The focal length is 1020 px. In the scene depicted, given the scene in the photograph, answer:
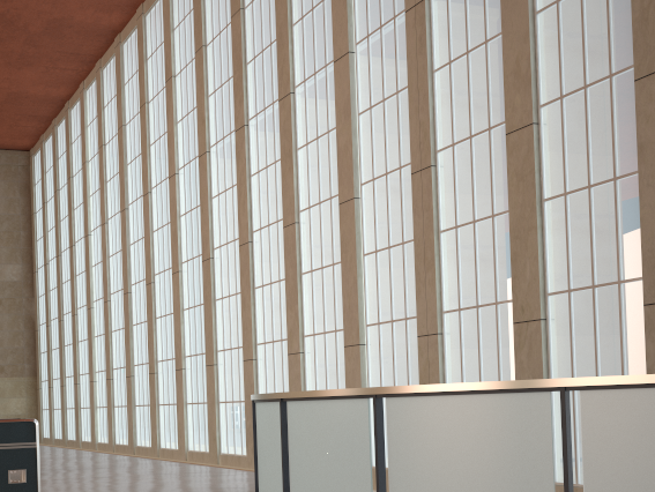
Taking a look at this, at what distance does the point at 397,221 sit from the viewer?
2332 cm

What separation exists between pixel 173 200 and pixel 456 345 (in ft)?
60.3

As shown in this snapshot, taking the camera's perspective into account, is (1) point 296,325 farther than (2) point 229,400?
No

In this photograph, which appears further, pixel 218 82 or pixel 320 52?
pixel 218 82

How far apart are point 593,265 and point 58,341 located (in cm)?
4252

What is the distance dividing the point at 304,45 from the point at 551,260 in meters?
11.8

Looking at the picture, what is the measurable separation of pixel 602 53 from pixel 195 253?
65.7 ft

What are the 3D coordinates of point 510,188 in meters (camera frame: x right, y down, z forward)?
(3.35, -1.02, 19.50)

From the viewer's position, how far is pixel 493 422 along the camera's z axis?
1021 centimetres

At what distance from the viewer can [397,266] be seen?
2324cm

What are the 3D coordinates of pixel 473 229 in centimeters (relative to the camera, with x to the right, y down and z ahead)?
(286, -30, 2074)

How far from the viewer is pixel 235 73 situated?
31987 millimetres

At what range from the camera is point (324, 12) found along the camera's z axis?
26.9 m

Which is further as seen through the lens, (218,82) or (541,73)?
(218,82)

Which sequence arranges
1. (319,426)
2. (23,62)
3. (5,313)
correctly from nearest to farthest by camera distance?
1. (319,426)
2. (23,62)
3. (5,313)

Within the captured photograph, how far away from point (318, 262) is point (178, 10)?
1454 centimetres

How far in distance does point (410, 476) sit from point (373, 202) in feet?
45.2

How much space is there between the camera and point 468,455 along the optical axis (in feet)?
34.1

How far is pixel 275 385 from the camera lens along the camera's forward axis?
28975mm

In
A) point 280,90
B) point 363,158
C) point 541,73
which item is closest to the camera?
point 541,73

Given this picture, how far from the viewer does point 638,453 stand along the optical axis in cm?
933

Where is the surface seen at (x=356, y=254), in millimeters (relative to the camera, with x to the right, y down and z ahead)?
(679, 220, 24678)

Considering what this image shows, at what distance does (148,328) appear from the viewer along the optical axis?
3964 centimetres
